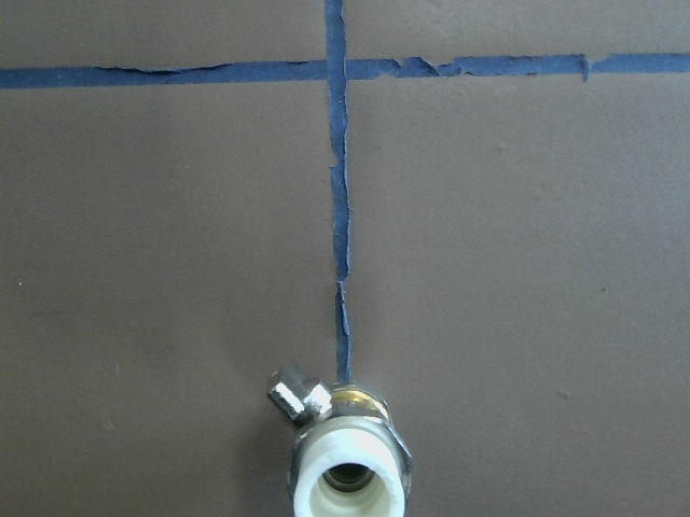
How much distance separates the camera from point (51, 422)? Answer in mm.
~241 mm

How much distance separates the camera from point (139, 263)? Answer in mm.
~244 mm

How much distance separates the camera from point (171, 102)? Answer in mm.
~247 mm

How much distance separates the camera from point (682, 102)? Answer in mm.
~255 mm

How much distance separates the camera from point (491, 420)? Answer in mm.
~248 mm

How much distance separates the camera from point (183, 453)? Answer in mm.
~242 mm

